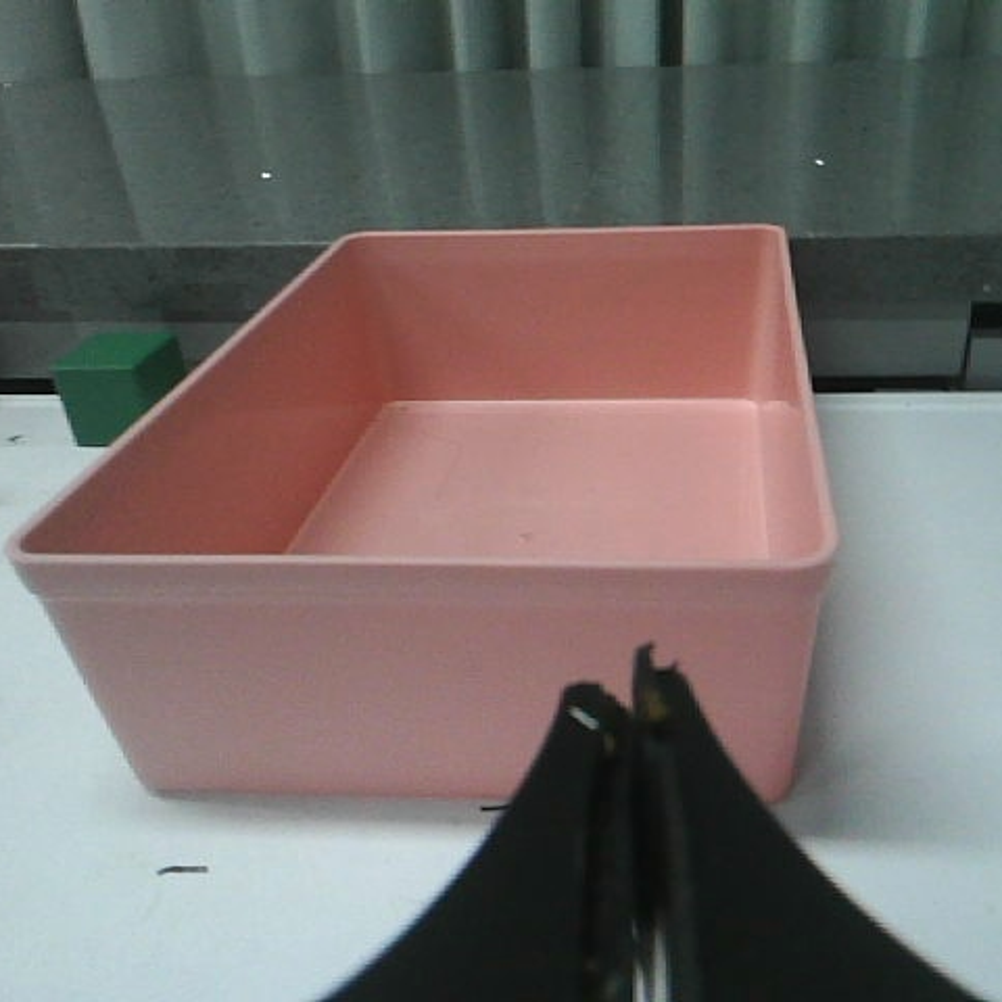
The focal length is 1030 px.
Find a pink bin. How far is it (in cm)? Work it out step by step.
Location: (449, 625)
Endpoints: (42, 513), (833, 513)
Span in pixels = 833 - 42 = 791 px
Actual span ~ 23.9 cm
Depth = focal length * actual span / span in pixels = 1030 * 23.9 / 791 = 31.1 cm
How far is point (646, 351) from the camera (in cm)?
57.5
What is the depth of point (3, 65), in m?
1.17
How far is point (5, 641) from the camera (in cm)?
43.3
